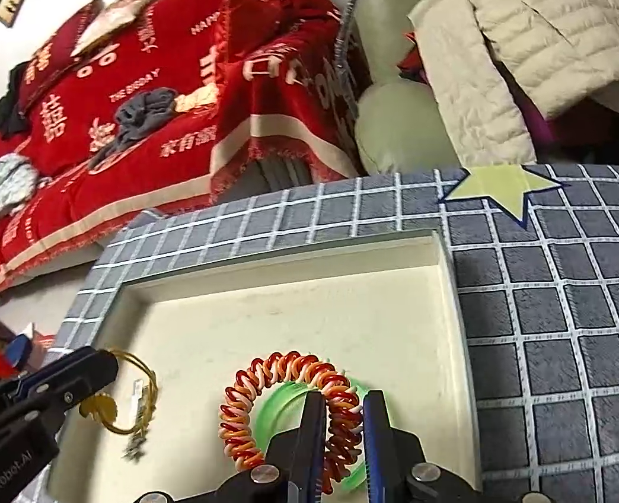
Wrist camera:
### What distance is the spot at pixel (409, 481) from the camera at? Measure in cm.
6.4

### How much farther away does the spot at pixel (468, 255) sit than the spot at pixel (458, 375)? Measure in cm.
7.0

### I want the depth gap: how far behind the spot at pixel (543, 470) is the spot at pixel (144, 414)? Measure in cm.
10.1

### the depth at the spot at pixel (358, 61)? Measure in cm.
132.1

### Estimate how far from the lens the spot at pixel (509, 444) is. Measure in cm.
15.3

